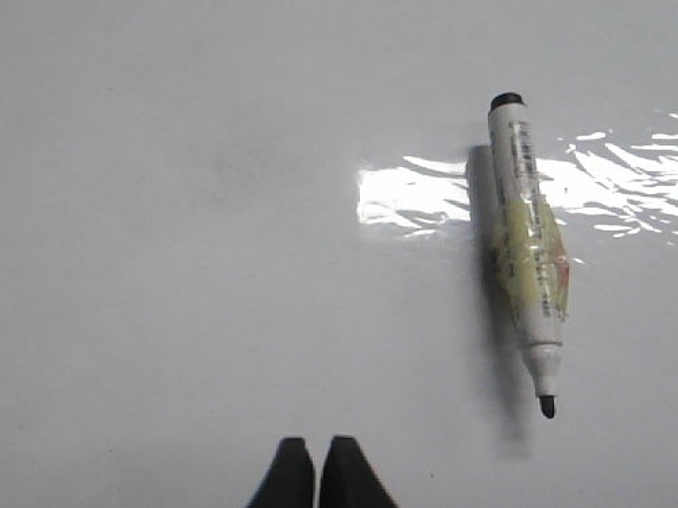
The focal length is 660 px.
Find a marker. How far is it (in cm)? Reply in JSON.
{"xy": [530, 259], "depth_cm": 24.6}
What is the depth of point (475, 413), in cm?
25.2
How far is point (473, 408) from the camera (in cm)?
25.3
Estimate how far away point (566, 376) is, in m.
0.258
